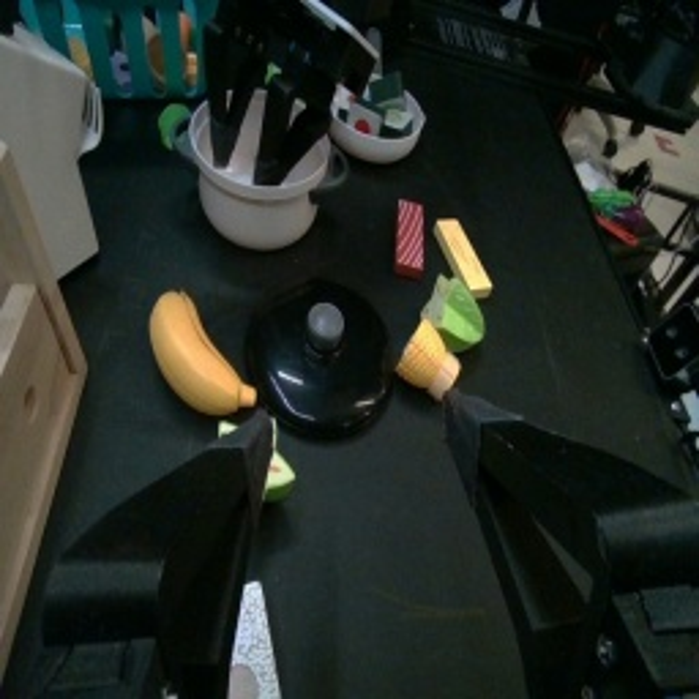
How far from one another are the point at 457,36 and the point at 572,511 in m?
0.775

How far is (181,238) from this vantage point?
1.234ft

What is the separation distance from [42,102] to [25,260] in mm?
94

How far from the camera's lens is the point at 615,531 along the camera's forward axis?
2.22 inches

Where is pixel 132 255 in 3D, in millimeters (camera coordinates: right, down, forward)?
(-184, -61, 358)

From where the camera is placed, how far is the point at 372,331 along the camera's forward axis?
34.5cm

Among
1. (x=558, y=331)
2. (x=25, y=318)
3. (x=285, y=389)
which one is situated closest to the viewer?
(x=25, y=318)

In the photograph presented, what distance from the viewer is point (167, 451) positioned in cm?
28.2

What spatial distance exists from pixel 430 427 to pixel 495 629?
0.112 meters

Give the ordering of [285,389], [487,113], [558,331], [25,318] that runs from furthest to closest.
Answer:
[487,113] → [558,331] → [285,389] → [25,318]

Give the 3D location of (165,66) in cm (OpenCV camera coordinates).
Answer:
(-19.3, -22.4, 44.2)

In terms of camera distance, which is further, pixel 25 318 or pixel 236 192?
pixel 236 192

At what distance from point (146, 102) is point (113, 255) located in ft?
0.591

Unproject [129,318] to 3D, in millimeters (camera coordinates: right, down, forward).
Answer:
(-170, -20, 327)

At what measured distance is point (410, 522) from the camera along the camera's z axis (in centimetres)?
29.1

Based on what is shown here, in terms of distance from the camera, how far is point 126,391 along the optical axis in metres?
0.298

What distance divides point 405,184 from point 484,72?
11.86 inches

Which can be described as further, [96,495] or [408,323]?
[408,323]

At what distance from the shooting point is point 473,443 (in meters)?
0.101

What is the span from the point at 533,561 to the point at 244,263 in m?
0.328

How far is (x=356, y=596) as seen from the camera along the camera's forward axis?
262 mm

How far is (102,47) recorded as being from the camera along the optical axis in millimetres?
413

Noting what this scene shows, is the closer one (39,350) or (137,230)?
(39,350)
